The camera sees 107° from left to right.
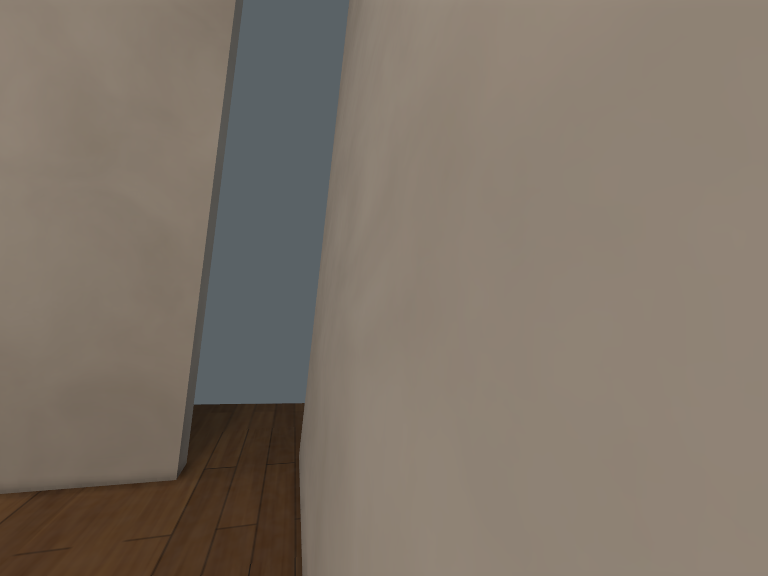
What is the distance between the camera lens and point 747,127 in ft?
0.241

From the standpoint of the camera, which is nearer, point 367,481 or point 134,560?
point 367,481

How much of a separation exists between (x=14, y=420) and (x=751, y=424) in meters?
1.665

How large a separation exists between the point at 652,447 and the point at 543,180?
0.110 meters

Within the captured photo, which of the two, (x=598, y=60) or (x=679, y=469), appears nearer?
(x=679, y=469)

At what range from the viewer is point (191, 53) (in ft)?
3.687

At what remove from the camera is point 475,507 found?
0.510 feet

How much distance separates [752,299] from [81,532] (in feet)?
4.758

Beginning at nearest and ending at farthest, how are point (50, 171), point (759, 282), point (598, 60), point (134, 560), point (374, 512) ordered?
point (759, 282), point (598, 60), point (374, 512), point (134, 560), point (50, 171)

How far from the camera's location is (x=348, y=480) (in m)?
0.421

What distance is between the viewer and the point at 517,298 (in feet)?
0.468

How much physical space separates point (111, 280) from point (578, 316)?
4.675ft

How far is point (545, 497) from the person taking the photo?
0.116m

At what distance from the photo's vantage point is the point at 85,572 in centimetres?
73.9

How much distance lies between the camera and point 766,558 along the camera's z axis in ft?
0.209

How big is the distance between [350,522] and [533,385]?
0.393 meters

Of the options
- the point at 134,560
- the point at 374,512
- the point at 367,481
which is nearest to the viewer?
the point at 374,512

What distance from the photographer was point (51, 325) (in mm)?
997

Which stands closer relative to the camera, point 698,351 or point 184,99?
point 698,351

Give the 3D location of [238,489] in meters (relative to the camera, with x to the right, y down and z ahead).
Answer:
(-0.555, 0.769, 1.091)

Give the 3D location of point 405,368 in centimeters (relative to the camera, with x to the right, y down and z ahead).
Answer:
(2.0, 7.5, 26.6)

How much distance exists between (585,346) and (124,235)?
1424 mm

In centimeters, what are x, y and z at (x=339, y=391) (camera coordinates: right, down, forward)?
(-8.8, 20.4, 56.2)
